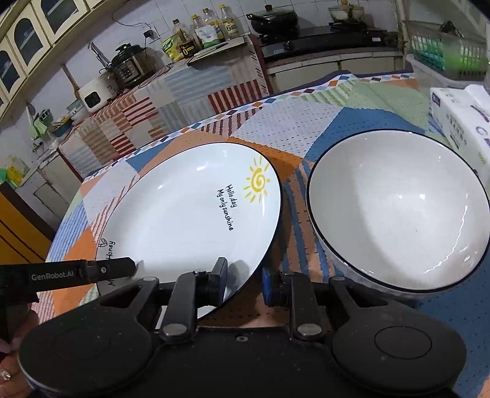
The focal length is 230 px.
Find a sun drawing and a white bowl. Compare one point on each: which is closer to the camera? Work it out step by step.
Sun drawing: pixel (256, 187), depth ≈ 20.6 cm
White bowl: pixel (398, 210), depth ≈ 14.1 cm
Depths: 14.1 < 20.6
Answer: white bowl
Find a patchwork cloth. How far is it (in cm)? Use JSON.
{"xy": [291, 127], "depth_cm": 27.7}
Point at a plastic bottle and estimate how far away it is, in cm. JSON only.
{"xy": [210, 20], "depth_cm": 96.3}
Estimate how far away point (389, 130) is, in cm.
13.2
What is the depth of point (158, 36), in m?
1.03
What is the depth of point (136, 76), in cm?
105.7
